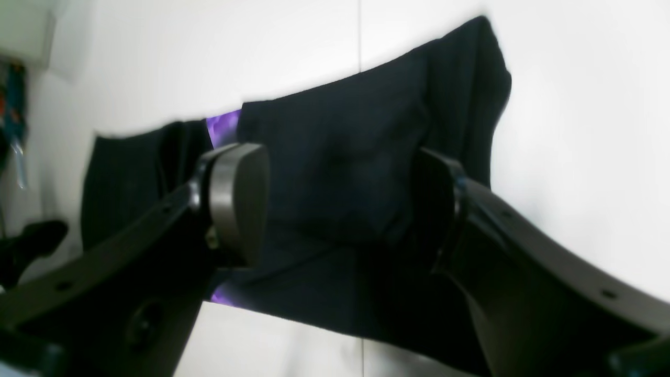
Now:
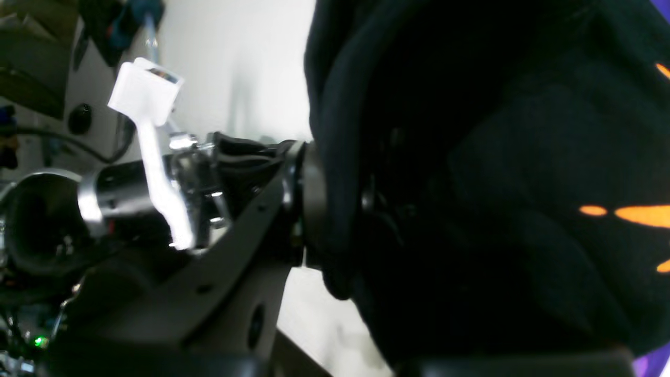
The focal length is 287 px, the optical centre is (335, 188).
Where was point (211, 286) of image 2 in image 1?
on the gripper
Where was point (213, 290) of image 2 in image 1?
on the gripper
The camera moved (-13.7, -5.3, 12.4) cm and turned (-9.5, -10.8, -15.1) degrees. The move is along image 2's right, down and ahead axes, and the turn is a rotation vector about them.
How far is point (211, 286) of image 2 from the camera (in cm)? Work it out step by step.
Match in image 1: it moves with the camera, so can't triangulate
Estimated depth ≈ 5.9 cm
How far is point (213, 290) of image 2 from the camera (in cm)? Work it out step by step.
Match in image 1: it moves with the camera, so can't triangulate
Estimated depth ≈ 5.7 cm
